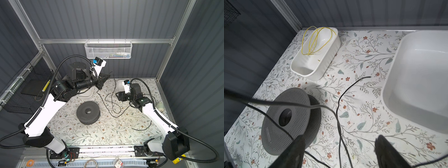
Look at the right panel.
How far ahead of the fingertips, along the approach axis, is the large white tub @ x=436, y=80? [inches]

7.4

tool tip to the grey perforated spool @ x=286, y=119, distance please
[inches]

13.2

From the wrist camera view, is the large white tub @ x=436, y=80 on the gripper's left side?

no

